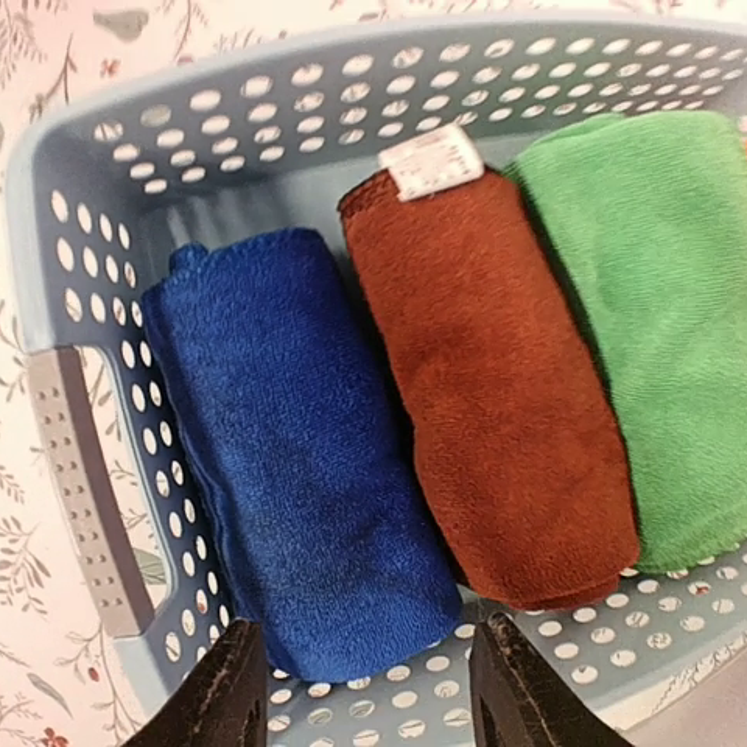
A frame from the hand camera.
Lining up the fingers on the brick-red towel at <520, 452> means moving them 2 in to the right and 0 in up.
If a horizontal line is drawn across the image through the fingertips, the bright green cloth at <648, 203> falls above it.
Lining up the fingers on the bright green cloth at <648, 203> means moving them 3 in to the right and 3 in up.
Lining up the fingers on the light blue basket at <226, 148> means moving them 2 in to the left and 3 in up.
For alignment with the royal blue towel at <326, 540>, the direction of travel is left.
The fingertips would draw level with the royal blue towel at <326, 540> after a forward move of 2 in.
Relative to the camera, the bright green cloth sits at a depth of 5 in.
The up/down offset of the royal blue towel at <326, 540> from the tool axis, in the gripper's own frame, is 1 in down.
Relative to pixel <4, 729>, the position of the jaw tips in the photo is higher.
